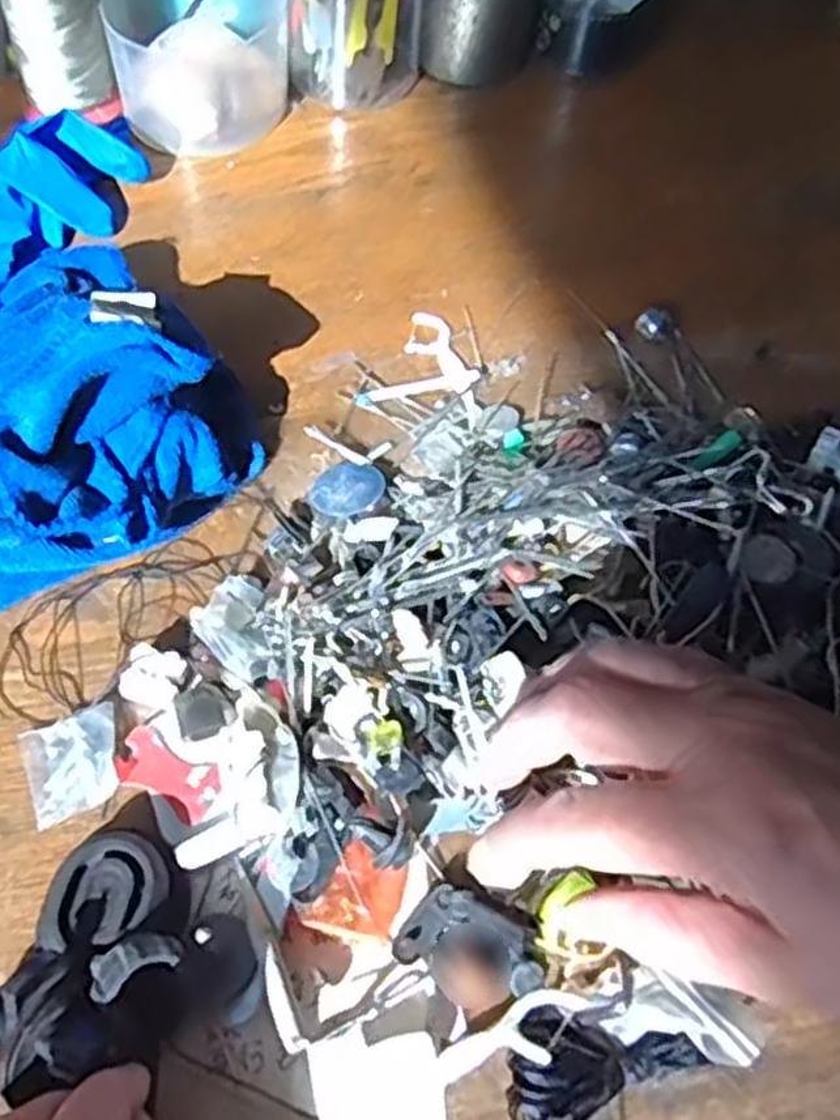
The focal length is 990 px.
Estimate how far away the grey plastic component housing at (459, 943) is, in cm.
29.5
